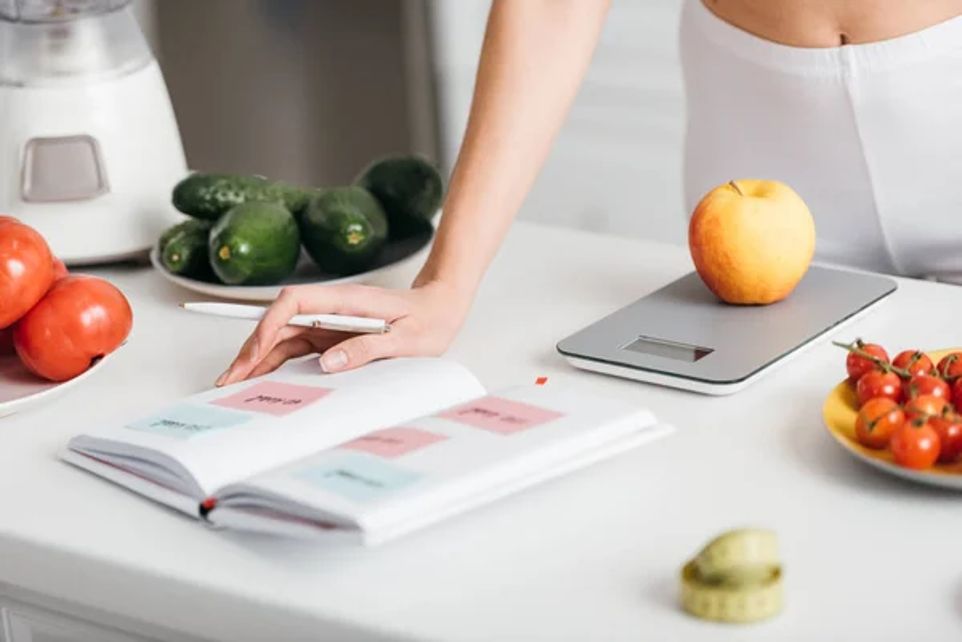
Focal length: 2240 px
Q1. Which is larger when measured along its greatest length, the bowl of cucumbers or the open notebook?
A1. the open notebook

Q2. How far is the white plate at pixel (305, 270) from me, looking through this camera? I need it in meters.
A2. 1.59m

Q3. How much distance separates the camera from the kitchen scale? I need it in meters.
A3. 1.39m

